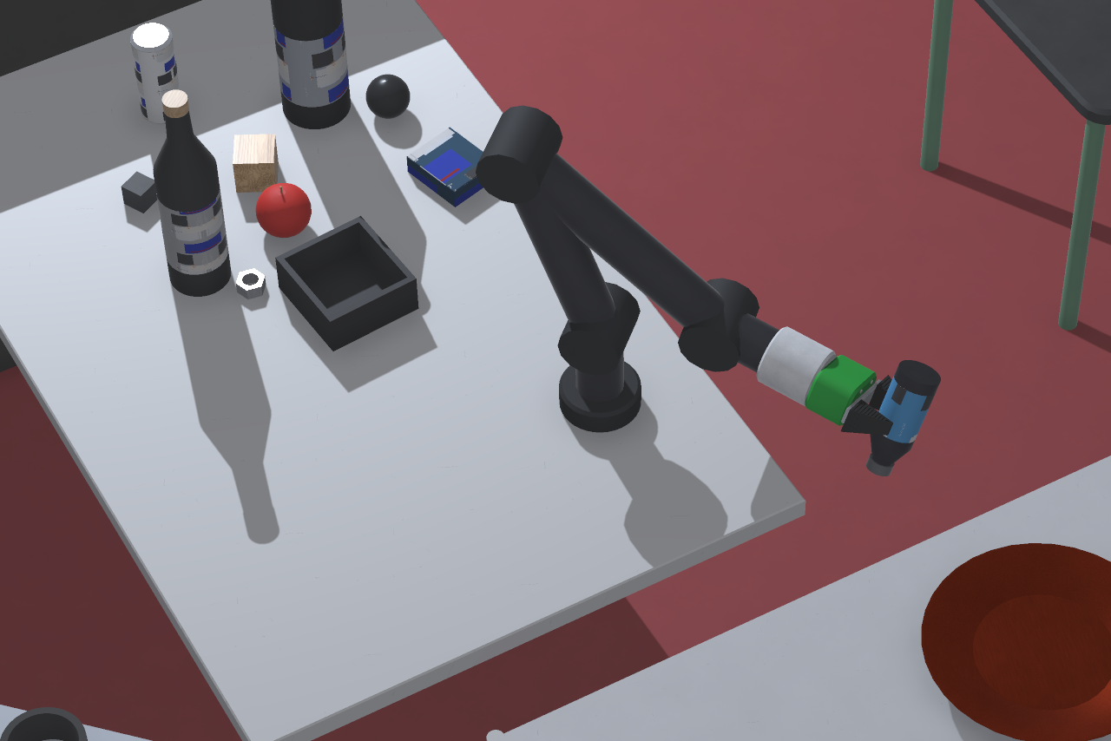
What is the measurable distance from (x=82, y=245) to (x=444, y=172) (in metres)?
0.460

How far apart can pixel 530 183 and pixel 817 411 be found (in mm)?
436

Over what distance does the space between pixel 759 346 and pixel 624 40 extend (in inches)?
65.57

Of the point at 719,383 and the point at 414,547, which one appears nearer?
the point at 414,547

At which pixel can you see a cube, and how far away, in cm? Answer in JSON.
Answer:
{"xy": [139, 192], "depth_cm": 421.8}

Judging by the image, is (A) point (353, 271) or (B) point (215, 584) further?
(A) point (353, 271)

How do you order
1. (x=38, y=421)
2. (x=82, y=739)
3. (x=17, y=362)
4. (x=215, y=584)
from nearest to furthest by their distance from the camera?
(x=82, y=739) < (x=215, y=584) < (x=17, y=362) < (x=38, y=421)

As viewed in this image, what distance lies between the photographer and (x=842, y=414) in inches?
151.24

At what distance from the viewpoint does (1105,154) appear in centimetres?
527.2

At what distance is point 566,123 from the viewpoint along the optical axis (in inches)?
210.23

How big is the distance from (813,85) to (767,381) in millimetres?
1581

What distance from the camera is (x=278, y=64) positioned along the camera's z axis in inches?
168.73

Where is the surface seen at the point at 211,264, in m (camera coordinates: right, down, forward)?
(-0.417, -0.129, 4.108)

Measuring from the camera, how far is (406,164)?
4.285 m

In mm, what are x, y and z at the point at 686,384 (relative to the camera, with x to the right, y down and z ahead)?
(157, 17, 4035)

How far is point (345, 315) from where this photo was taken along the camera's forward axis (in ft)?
13.281

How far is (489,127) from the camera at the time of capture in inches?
170.32

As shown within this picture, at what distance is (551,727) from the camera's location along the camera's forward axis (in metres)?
3.143
